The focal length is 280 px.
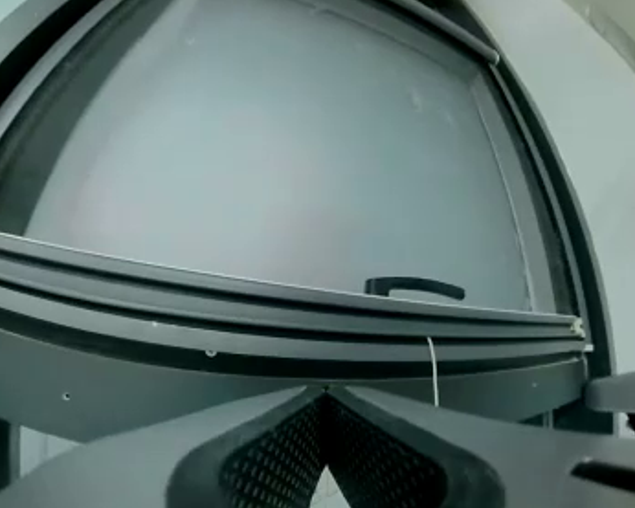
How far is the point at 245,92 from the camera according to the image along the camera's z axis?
36.8 centimetres

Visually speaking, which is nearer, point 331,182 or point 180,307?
point 180,307

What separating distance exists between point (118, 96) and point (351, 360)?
42.5cm

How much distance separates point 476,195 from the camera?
1.583 ft

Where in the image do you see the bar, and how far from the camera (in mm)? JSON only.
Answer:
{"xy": [250, 309], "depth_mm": 200}

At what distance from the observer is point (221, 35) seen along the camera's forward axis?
1.299 feet

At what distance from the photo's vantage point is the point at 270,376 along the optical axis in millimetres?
191

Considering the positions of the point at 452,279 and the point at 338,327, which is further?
the point at 452,279

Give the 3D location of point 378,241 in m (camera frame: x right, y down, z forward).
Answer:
(0.081, -0.017, 0.359)

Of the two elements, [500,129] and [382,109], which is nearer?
[382,109]

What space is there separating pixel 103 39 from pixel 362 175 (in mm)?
407

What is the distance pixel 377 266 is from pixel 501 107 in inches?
23.45

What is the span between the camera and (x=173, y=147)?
302 mm

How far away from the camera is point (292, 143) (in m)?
0.364

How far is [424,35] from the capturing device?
23.17 inches

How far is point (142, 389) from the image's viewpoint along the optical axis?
6.25 inches

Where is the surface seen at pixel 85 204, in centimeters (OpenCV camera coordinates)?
(-24.8, -5.4, 24.5)

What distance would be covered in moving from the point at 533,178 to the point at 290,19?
610mm
